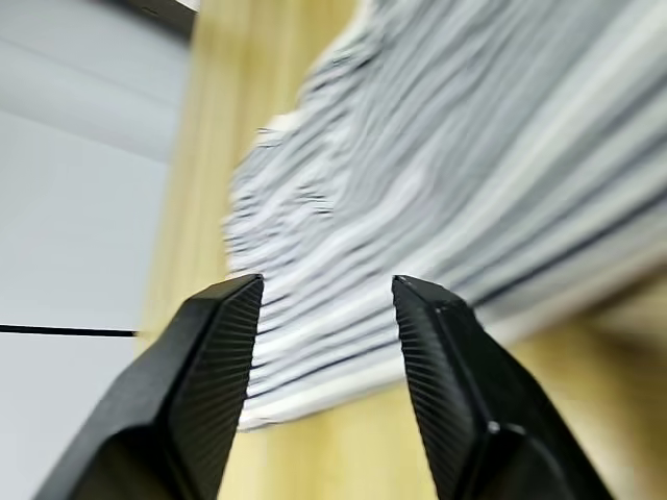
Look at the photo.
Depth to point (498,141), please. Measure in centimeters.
12.2
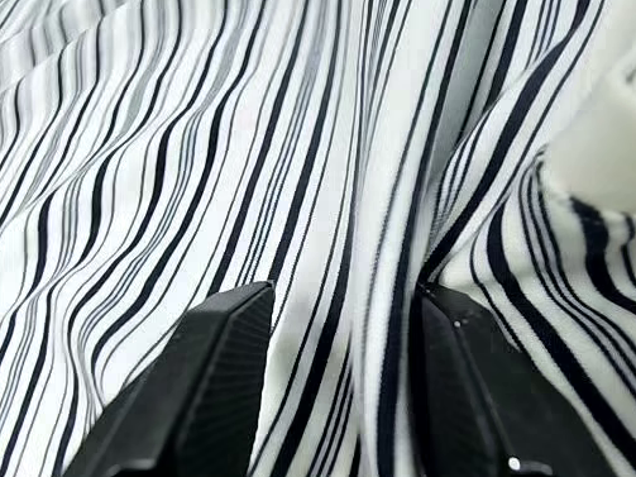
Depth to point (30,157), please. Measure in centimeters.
21.8
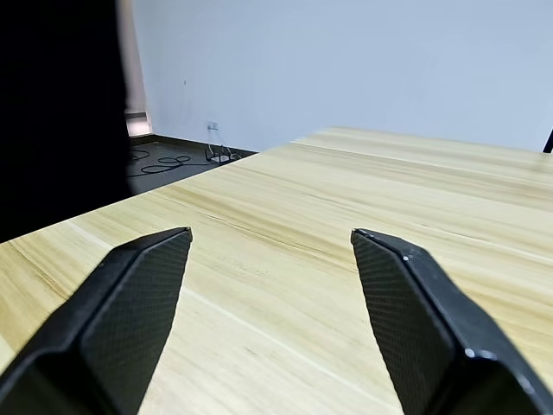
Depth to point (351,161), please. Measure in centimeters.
49.0
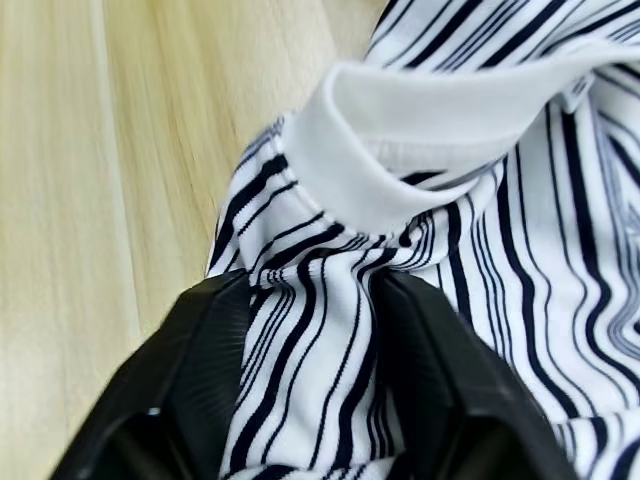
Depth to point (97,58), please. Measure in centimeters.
12.3
